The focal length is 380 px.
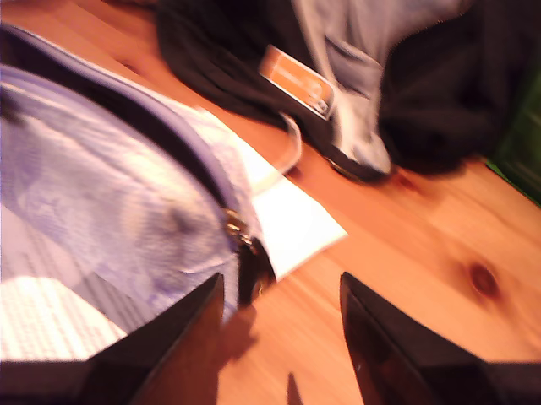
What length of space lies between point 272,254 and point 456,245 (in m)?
0.15

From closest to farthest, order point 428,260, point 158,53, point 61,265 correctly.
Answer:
1. point 61,265
2. point 428,260
3. point 158,53

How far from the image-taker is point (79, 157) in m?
0.14

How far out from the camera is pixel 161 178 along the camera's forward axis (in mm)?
134

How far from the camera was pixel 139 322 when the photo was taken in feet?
0.82

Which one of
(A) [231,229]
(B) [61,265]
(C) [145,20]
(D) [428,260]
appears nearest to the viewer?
(A) [231,229]

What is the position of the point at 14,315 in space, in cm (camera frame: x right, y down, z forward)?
(-16.7, 7.1, 24.5)

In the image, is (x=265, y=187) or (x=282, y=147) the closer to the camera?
(x=265, y=187)

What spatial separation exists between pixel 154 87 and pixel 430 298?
35.8 cm

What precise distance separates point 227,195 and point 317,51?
0.34 m

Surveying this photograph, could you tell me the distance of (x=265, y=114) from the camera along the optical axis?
40.4cm

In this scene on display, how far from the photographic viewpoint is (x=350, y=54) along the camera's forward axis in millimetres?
410

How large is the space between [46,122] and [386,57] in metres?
0.34

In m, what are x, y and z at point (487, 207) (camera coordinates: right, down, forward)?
(0.190, 0.003, 0.346)

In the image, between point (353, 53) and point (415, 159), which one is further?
point (353, 53)

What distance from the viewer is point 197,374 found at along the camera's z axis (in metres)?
0.10

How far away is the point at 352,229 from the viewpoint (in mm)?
318

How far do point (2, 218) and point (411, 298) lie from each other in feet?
1.03

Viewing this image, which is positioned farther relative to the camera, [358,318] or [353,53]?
[353,53]

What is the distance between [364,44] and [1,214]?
372mm

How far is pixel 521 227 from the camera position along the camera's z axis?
333 millimetres

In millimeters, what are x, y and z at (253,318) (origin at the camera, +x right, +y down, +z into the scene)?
(-15, 77, 257)

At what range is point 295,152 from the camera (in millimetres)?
377
